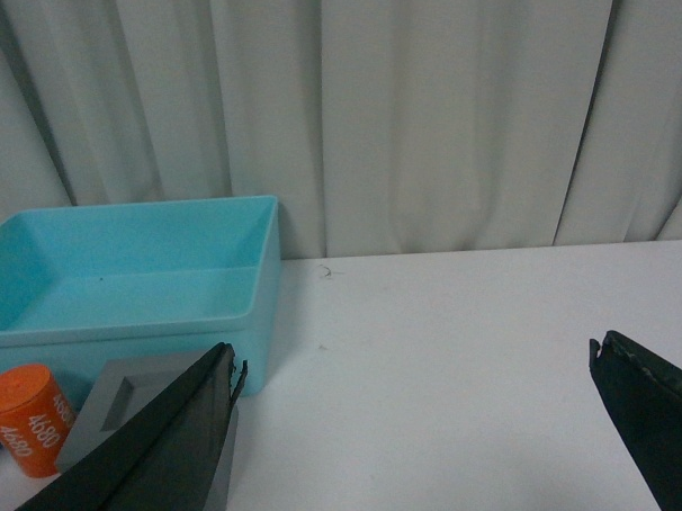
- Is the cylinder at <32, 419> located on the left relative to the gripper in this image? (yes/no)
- yes
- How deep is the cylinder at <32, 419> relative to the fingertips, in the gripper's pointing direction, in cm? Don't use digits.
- fourteen centimetres
